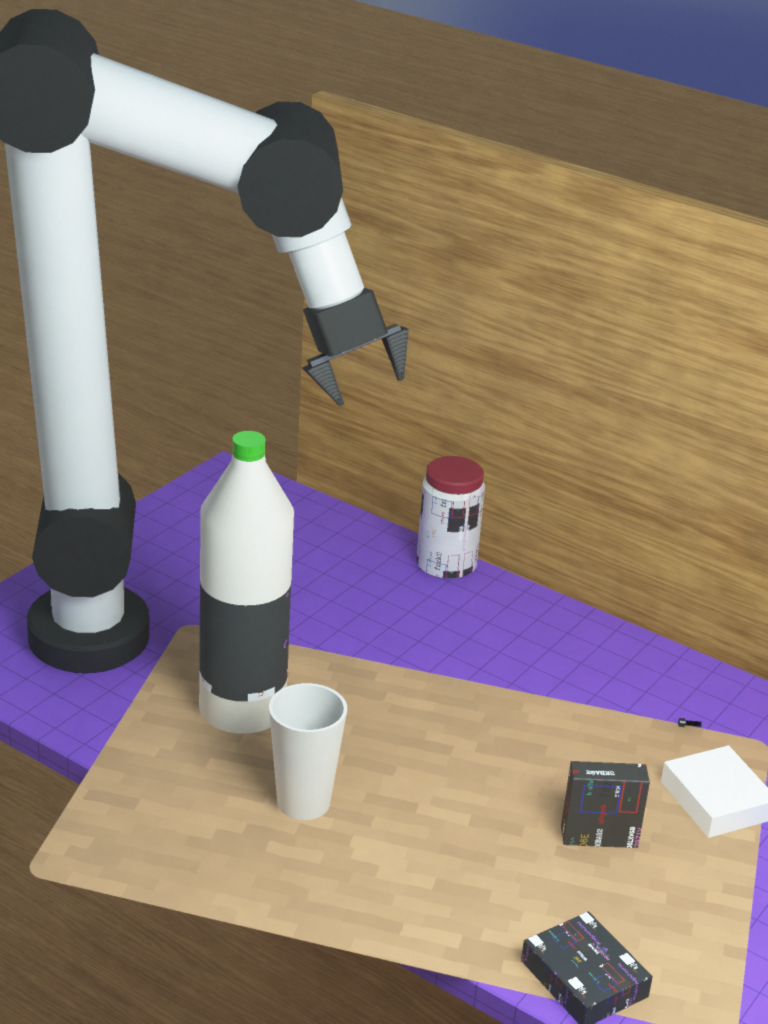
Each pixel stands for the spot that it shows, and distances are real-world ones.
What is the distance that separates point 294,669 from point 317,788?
239mm

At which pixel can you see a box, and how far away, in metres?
(717, 790), 1.682 metres

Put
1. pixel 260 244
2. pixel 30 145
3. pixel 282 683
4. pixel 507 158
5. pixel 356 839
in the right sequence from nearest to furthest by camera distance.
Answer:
pixel 30 145 → pixel 356 839 → pixel 282 683 → pixel 507 158 → pixel 260 244

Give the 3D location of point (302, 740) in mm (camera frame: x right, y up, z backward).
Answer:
(-73, -205, -1588)

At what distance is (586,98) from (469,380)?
13.511ft

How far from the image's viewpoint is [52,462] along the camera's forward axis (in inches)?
67.76

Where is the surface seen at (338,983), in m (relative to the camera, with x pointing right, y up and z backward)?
(-0.066, -0.684, -2.562)

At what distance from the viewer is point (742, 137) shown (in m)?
5.810

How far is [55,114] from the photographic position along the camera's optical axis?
1515 mm

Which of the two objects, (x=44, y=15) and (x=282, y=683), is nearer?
(x=44, y=15)

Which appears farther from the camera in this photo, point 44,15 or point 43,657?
point 43,657

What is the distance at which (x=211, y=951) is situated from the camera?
260.0 cm

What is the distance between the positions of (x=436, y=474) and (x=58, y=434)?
0.451 m

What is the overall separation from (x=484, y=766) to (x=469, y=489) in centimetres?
34.9

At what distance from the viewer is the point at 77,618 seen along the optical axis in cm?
181.1

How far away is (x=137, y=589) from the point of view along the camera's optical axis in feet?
6.414

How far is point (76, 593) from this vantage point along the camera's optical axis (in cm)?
177.6

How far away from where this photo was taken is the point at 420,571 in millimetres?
2020
